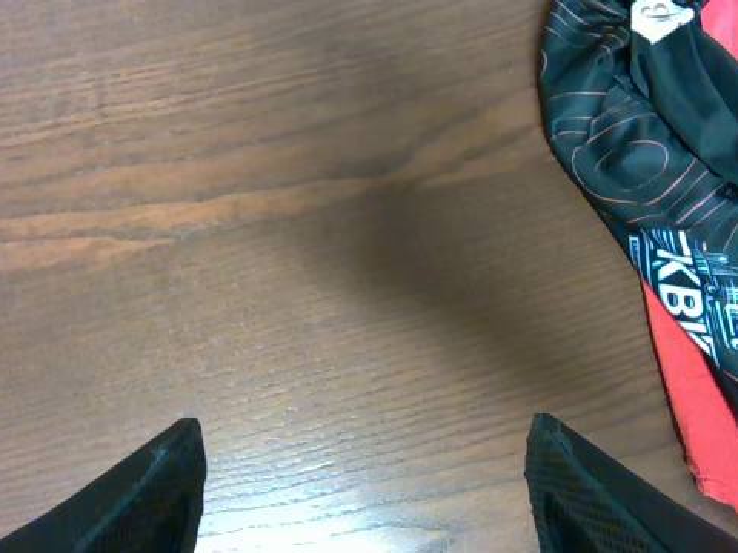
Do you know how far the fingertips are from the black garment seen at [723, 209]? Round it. 0.25 meters.
